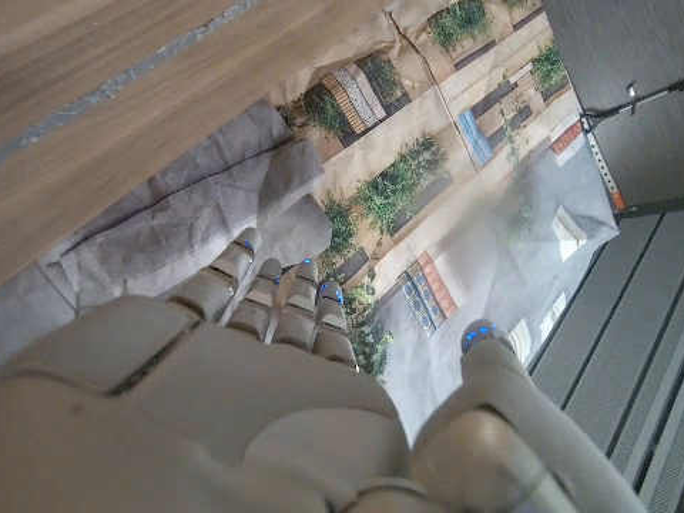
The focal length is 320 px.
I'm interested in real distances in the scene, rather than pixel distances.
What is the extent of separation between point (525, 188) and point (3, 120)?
955 mm

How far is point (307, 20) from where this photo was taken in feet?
1.412

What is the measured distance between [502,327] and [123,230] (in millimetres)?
798

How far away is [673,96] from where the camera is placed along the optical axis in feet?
5.429

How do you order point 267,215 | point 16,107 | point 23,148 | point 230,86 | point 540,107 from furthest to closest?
point 540,107 > point 267,215 > point 230,86 > point 23,148 > point 16,107

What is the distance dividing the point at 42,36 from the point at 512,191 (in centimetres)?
88.5

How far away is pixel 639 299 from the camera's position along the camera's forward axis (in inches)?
64.52

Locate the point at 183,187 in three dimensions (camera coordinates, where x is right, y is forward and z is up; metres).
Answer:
(-0.258, 0.498, 0.103)

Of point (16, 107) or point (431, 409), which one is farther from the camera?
point (431, 409)

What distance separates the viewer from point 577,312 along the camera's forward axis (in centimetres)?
178.7

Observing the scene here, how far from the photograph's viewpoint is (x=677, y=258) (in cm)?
168.8

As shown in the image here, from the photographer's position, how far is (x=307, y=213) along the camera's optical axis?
0.578 m

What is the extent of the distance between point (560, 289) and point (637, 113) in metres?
1.515

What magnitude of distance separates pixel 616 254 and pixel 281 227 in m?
2.166

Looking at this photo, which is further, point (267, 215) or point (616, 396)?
point (616, 396)

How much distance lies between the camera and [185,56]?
286 millimetres

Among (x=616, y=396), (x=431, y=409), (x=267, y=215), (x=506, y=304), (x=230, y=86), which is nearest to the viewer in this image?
(x=230, y=86)

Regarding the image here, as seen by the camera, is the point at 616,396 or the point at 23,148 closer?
the point at 23,148

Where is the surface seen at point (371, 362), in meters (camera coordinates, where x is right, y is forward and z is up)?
(0.054, 0.608, -0.189)

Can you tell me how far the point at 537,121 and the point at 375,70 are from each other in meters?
0.518

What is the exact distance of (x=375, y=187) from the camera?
2.112ft

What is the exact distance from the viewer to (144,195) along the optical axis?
472 mm

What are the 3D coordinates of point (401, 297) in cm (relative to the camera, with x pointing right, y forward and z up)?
(11.9, 66.0, -7.8)
